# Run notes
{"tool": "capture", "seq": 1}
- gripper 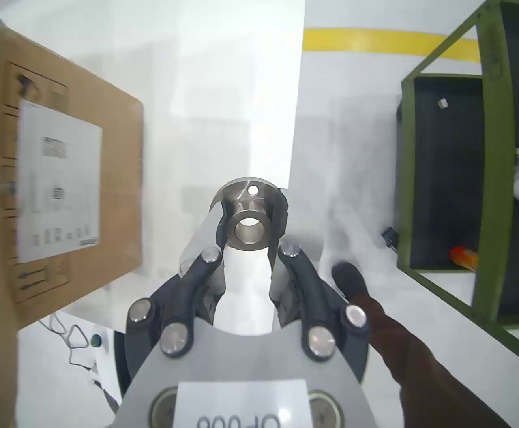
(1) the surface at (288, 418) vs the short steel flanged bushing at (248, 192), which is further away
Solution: the short steel flanged bushing at (248, 192)
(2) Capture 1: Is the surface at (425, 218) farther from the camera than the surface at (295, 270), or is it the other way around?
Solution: the surface at (425, 218)
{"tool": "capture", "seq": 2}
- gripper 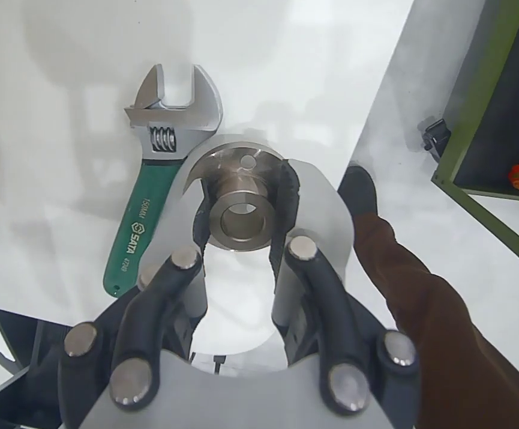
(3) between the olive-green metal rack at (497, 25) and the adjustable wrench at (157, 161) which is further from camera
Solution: the olive-green metal rack
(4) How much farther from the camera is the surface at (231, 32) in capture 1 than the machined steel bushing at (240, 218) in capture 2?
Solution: 10.3 centimeters
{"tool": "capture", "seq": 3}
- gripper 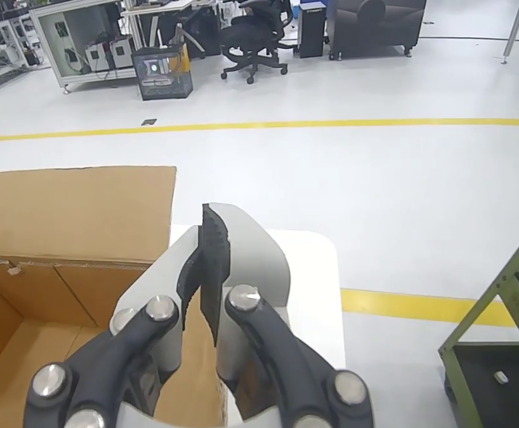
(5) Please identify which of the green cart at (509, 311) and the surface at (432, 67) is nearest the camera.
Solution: the green cart at (509, 311)
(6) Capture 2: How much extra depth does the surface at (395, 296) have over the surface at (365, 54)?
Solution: 46.0 centimeters
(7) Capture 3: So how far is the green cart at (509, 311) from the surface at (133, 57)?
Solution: 303.8 centimeters
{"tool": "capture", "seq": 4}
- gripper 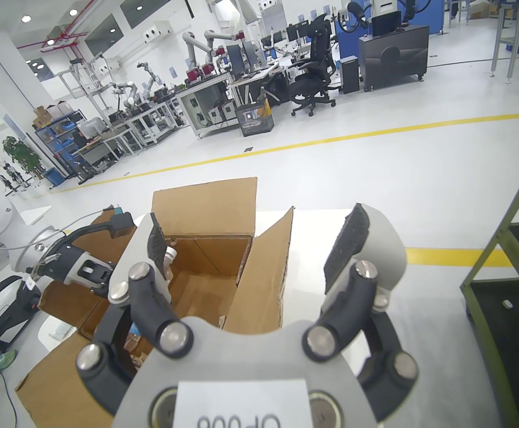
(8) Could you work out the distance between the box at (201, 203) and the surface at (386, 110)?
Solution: 274.8 centimeters
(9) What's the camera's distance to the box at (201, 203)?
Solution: 43.6 centimeters
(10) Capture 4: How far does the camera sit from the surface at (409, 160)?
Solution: 150.1 centimeters
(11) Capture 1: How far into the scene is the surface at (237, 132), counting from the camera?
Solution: 24.1 centimeters
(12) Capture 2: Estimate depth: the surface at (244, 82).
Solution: 12.4 centimeters
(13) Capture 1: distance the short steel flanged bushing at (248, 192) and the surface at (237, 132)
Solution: 14.4 centimeters
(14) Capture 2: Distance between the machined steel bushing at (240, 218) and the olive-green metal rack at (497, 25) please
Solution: 72.8 centimeters
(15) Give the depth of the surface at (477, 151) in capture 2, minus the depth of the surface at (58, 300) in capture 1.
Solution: 47.5 centimeters
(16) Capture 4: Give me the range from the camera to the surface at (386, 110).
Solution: 223.7 centimeters
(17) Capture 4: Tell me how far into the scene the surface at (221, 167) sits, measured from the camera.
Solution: 253.0 centimeters
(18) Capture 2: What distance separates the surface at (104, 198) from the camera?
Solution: 15.8 centimeters
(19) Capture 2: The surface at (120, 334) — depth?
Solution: 6.9 centimeters
